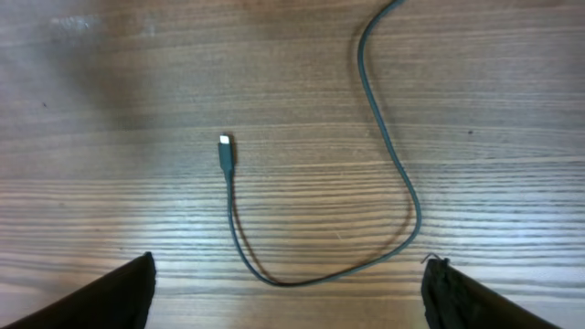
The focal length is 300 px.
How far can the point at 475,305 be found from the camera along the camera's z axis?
69 mm

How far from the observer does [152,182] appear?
0.911ft

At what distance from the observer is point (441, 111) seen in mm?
226

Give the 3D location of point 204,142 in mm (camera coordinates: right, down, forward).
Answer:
(-74, -19, 257)

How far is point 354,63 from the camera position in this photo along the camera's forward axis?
0.725 feet

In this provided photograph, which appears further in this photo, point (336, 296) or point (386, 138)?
point (336, 296)

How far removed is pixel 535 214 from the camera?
0.247 metres

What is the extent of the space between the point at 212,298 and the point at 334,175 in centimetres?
19.6

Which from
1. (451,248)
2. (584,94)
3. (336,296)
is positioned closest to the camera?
(584,94)

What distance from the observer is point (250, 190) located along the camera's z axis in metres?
0.269

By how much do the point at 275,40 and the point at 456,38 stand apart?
0.129 meters

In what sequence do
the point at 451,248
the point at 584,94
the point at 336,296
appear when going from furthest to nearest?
the point at 336,296, the point at 451,248, the point at 584,94

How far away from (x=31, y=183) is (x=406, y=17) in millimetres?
372

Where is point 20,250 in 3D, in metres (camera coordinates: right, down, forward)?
(-0.302, 0.098, 0.330)

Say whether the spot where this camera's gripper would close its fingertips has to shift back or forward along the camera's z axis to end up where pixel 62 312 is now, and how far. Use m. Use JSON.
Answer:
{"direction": "back", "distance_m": 0.035}

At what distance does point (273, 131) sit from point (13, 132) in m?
0.248

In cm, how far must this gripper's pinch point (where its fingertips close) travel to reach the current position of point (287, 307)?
25.1

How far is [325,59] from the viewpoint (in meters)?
0.222

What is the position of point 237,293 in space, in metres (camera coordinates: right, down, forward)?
(-0.056, 0.140, 0.317)

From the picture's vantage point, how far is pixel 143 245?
30.7cm

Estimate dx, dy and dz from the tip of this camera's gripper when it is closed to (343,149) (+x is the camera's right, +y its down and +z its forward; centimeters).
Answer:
(4.5, -4.7, 15.1)

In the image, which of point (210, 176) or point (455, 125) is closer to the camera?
point (455, 125)

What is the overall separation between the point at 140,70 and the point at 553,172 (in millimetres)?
341

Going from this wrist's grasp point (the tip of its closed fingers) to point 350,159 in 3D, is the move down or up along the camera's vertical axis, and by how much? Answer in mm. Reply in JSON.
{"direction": "up", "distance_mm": 38}

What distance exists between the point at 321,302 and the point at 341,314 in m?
0.027

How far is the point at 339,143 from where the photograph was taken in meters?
0.244

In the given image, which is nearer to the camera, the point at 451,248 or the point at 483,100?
the point at 483,100
